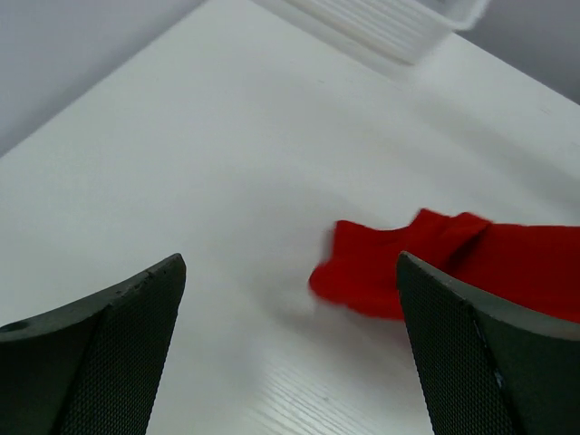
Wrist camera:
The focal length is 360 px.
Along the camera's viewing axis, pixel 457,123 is 553 mm out.
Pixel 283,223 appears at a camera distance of 421 mm.
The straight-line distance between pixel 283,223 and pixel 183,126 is 179 mm.
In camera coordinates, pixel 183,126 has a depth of 449 mm.
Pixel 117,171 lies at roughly 406 mm from the camera.
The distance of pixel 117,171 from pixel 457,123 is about 493 mm.
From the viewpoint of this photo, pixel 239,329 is 362 mm away.
